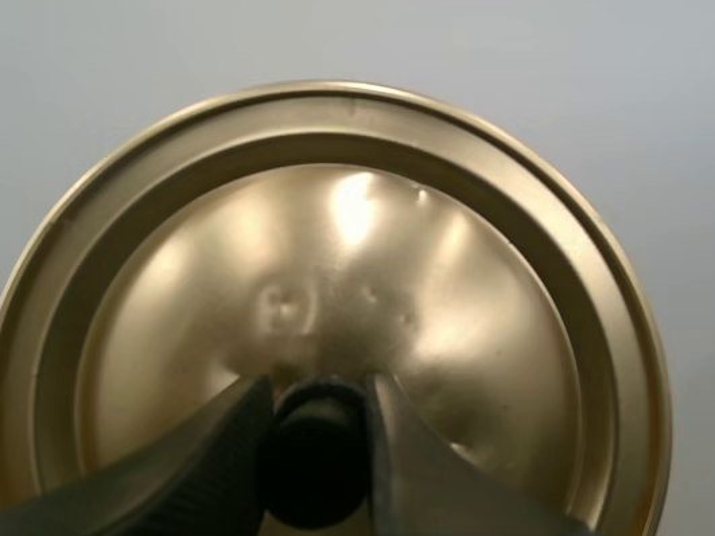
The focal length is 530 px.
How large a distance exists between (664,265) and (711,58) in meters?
0.190

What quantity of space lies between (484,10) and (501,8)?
0.62 inches

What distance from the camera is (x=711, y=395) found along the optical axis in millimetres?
494

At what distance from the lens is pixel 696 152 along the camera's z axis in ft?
1.523

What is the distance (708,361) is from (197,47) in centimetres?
55.9

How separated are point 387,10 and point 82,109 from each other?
285 mm

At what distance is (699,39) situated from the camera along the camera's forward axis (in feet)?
1.483

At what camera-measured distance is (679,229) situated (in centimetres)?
47.3

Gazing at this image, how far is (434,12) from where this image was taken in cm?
45.8

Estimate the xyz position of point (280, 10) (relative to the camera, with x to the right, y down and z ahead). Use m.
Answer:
(-0.068, -0.228, 0.461)

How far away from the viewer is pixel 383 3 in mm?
459

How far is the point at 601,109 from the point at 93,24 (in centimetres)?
45.8

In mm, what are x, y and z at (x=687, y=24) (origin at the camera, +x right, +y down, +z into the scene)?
(295, -217, 451)

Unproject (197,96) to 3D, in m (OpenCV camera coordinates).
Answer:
(-0.143, -0.153, 0.469)

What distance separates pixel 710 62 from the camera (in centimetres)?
45.4

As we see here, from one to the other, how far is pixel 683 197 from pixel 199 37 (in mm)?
461

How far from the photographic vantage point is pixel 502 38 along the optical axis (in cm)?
46.0

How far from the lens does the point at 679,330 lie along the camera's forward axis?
48.7 centimetres
